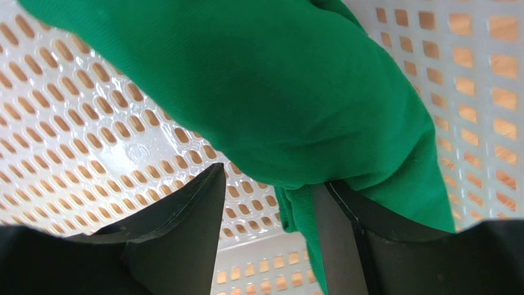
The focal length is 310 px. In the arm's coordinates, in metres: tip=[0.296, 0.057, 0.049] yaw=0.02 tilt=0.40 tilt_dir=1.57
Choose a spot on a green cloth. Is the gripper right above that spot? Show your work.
Green cloth: pixel (237, 40)
Going straight down, the gripper lands at: (269, 136)
Offset right in the image ≈ -0.010 m
Offset up in the image ≈ 0.065 m
Image right, in the arm's axes = (cos(yaw), sin(yaw)) = (cos(0.02), sin(0.02)) = (1.000, 0.020)
Image up, in the arm's axes = (-sin(yaw), cos(yaw)) = (-0.020, 1.000)
Move = offset right × image right + offset up × image up = -0.010 × (1.000, 0.020) + 0.065 × (-0.020, 1.000) = (-0.011, 0.065) m
Goal = tip + move = (0.296, 0.057) + (-0.011, 0.065) = (0.285, 0.122) m
Length of the move = √((-0.011)² + 0.065²) = 0.066 m
Lined up (within 0.02 m)? 0.066 ≥ 0.02, so no
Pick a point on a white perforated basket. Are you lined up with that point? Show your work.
White perforated basket: pixel (81, 153)
Going straight down, the gripper lands at: (269, 136)
Offset right in the image ≈ -0.114 m
Offset up in the image ≈ -0.011 m
Image right, in the arm's axes = (cos(yaw), sin(yaw)) = (cos(0.02), sin(0.02)) = (1.000, 0.020)
Image up, in the arm's axes = (-sin(yaw), cos(yaw)) = (-0.020, 1.000)
Move = offset right × image right + offset up × image up = -0.114 × (1.000, 0.020) + (-0.011) × (-0.020, 1.000) = (-0.114, -0.013) m
Goal = tip + move = (0.296, 0.057) + (-0.114, -0.013) = (0.182, 0.044) m
Length of the move = √((-0.114)² + (-0.013)²) = 0.115 m
Lined up (within 0.02 m)? 0.115 ≥ 0.02, so no
